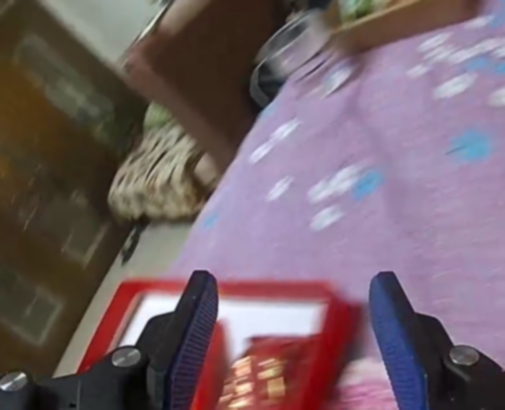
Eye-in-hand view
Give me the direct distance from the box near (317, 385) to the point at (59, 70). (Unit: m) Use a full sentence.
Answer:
From the box near (317, 385) to the point at (59, 70) it is 3.331 m.
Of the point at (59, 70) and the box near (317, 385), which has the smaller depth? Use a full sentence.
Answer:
The point at (59, 70) and the box near (317, 385) differ in depth, and the closer of them is the box near (317, 385).
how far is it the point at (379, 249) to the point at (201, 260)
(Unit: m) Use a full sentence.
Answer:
A straight line from the point at (379, 249) to the point at (201, 260) would be 0.191 m long.
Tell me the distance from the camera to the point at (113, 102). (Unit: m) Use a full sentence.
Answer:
Looking through the camera, the point at (113, 102) is about 3.138 m away.
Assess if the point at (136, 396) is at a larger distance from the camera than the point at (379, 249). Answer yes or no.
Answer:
no
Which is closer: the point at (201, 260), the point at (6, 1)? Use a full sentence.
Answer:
In the comparison between the point at (201, 260) and the point at (6, 1), the closer to the camera is the point at (201, 260).
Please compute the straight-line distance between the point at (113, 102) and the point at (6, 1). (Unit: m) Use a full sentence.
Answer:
Between the point at (113, 102) and the point at (6, 1), the distance is 1.365 m.
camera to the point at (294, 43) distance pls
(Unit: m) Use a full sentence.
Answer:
The point at (294, 43) sits 0.387 m from the camera.
